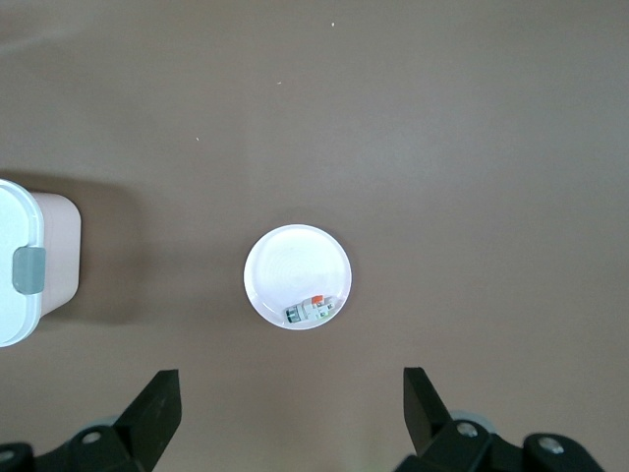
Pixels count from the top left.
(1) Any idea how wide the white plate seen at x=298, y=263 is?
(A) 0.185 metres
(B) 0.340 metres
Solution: A
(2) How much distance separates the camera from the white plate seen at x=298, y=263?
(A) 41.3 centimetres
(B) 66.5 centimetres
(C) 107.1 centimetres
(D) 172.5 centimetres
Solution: B
